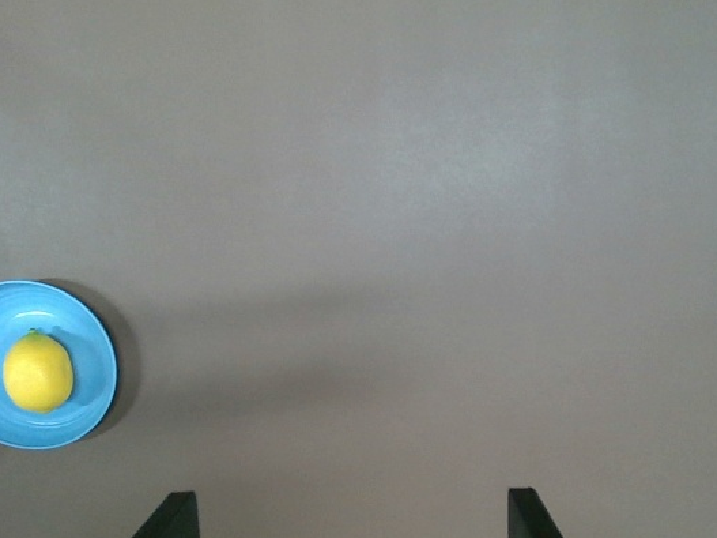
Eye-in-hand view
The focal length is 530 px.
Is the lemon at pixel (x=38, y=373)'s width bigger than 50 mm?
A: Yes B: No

A

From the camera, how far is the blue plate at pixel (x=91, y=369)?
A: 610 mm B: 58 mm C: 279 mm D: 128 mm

A

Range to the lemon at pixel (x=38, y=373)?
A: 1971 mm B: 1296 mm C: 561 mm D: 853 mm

C

